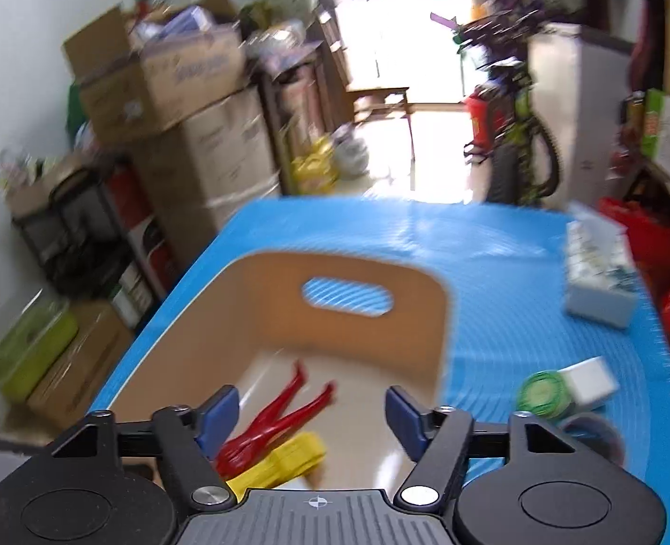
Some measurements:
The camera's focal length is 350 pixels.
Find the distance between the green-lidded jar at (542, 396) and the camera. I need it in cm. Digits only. 25.0
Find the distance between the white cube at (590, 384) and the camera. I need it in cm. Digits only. 24.9
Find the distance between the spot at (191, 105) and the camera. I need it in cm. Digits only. 81.5
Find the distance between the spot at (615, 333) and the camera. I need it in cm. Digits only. 31.4
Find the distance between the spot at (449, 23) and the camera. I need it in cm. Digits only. 100.5
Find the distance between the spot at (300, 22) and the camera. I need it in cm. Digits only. 140.6
